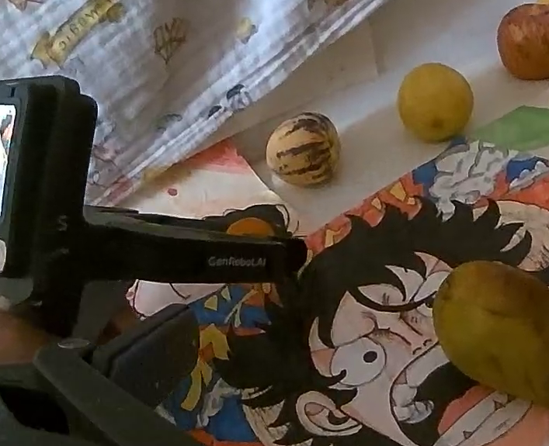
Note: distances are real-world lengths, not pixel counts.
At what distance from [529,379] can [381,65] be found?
0.327 m

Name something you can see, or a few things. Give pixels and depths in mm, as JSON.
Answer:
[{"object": "green-yellow fruit", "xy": [504, 330], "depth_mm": 216}]

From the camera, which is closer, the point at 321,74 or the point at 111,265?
the point at 111,265

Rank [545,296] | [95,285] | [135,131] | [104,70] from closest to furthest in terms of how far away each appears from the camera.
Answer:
[545,296] → [95,285] → [104,70] → [135,131]

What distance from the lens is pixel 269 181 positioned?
446mm

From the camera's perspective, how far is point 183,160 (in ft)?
1.498

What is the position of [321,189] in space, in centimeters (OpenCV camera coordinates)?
(3.3, -2.4, 41.5)

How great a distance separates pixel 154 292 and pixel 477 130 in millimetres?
258

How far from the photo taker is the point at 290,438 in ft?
0.857

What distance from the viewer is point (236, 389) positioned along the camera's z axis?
0.966 ft

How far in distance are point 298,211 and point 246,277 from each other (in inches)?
5.29

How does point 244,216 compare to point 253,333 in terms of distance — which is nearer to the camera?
point 253,333

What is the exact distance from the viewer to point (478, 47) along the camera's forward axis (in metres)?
0.487

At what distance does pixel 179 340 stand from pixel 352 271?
22.5 centimetres

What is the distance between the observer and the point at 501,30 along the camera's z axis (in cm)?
43.6

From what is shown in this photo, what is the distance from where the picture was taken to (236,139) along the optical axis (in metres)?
0.460

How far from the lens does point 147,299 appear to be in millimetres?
380

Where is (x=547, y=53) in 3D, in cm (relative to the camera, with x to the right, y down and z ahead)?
(21.5, -13.6, 41.3)
